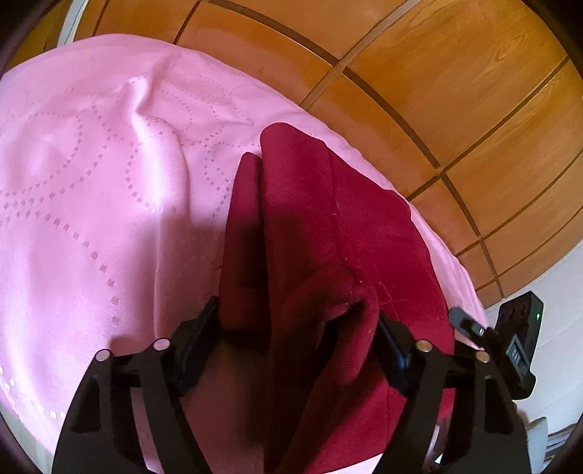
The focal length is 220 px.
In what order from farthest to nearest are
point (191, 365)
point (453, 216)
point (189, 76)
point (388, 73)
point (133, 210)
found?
point (453, 216)
point (388, 73)
point (189, 76)
point (133, 210)
point (191, 365)

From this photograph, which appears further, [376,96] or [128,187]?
[376,96]

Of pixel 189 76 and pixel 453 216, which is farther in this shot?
pixel 453 216

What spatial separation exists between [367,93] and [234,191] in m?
0.444

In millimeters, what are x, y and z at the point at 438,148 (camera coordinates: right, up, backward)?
(391, 249, -453)

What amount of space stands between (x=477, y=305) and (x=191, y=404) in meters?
1.003

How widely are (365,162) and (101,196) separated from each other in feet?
1.509

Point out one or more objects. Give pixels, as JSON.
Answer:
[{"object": "wooden wardrobe doors", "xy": [456, 90]}, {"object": "pink bedspread", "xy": [91, 189]}, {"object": "dark red garment", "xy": [328, 225]}]

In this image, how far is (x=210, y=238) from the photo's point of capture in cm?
12.8

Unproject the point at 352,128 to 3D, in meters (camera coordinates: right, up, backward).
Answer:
(0.154, 0.276, -0.473)

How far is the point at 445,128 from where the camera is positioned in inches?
16.09

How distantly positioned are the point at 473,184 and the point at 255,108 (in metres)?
0.639

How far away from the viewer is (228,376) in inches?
3.72

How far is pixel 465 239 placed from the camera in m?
0.642

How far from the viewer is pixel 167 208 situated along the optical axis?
11.4 cm

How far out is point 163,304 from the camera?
91 mm

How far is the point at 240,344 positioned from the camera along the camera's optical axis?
0.106 m

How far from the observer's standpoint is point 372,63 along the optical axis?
0.345 m
